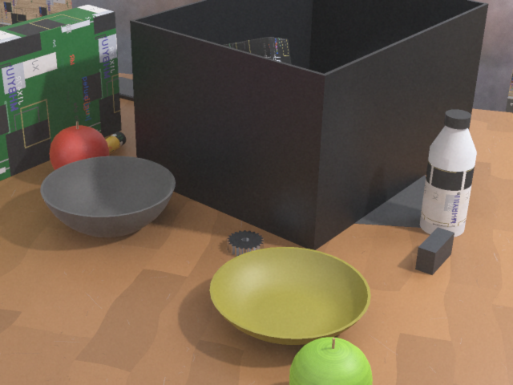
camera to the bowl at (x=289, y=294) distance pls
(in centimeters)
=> 90.4 cm
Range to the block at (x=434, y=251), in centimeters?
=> 94.1 cm
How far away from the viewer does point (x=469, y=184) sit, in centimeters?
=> 100.2 cm
